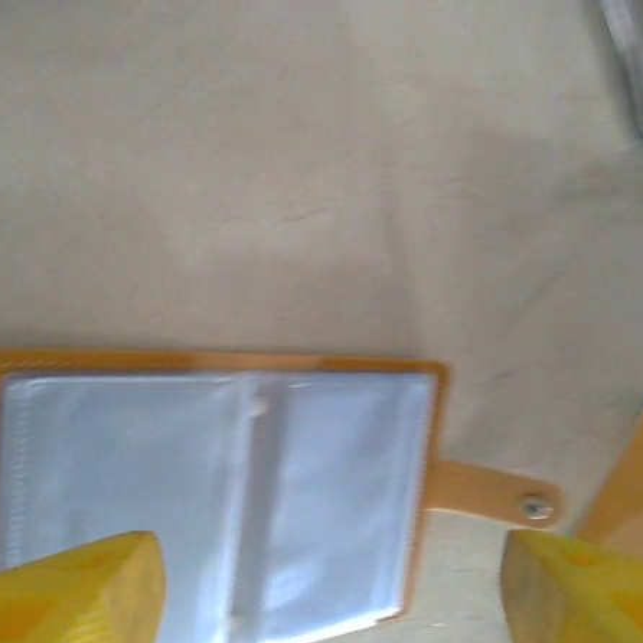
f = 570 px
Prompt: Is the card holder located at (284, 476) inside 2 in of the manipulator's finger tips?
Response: no

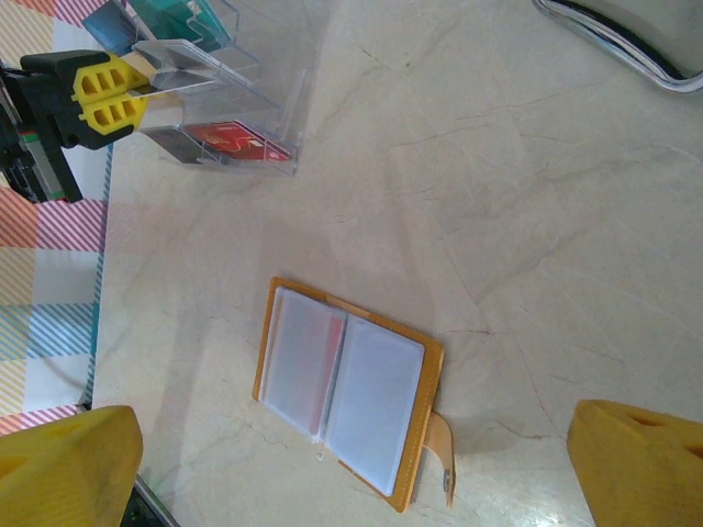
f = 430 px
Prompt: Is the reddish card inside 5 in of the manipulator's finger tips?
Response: no

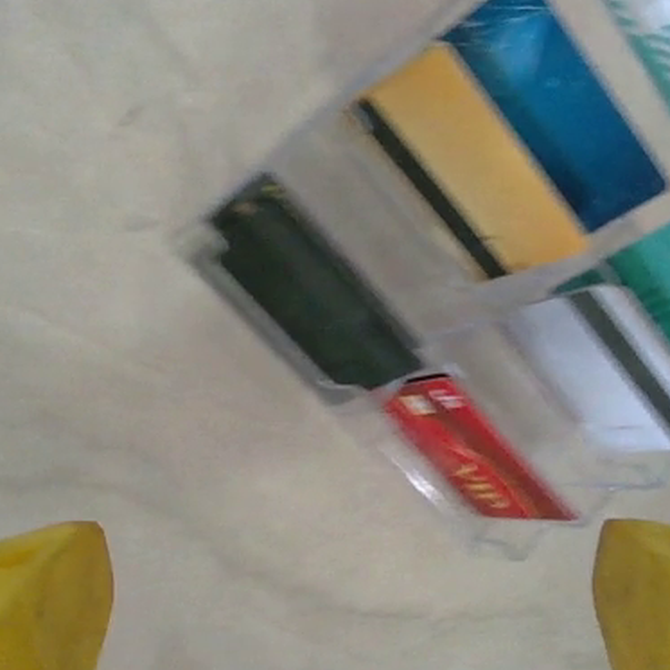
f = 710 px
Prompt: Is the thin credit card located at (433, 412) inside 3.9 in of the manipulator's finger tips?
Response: no

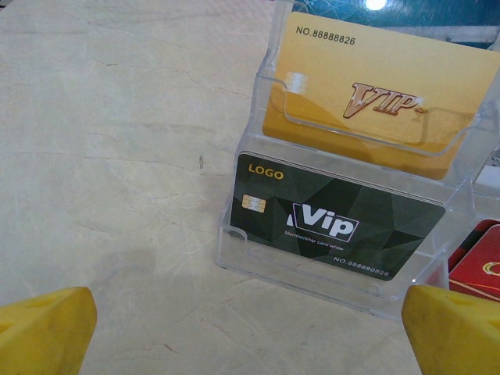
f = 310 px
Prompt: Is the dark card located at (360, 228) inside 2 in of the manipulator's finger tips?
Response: no

